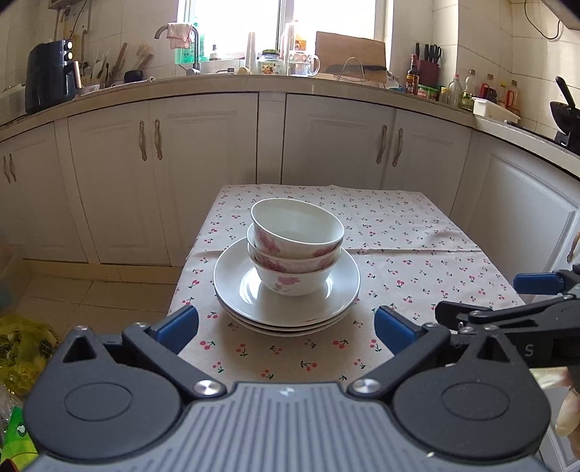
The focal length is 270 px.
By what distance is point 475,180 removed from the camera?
2.814ft

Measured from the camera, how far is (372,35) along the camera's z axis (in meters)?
1.07

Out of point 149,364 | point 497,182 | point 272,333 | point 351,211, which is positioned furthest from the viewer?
point 497,182

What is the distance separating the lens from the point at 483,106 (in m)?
0.78

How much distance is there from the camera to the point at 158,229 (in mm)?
977

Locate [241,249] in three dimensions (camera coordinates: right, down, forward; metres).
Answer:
(-0.064, 0.008, 0.374)

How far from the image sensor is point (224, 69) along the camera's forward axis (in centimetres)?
105.7

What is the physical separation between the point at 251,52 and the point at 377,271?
1.12m

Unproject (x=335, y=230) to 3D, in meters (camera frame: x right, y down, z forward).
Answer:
(0.056, -0.016, 0.313)

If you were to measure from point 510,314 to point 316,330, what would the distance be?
0.19m

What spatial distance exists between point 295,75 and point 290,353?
2.650 ft

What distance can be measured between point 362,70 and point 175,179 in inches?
37.45

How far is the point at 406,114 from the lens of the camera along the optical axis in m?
0.80

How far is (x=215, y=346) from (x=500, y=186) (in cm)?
100.2

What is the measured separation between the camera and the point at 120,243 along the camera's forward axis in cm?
99.3

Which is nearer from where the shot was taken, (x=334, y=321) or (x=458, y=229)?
(x=334, y=321)

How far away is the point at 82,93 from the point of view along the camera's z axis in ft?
2.55

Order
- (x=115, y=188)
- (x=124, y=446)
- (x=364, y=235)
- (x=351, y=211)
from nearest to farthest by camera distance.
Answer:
(x=124, y=446)
(x=364, y=235)
(x=351, y=211)
(x=115, y=188)

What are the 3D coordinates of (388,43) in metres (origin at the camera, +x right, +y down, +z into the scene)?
(0.528, -1.039, 1.044)

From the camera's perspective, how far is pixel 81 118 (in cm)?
68.8

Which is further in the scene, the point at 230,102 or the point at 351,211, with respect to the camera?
the point at 230,102

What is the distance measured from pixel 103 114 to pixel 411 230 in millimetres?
1008

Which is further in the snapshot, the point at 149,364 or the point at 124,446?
the point at 149,364
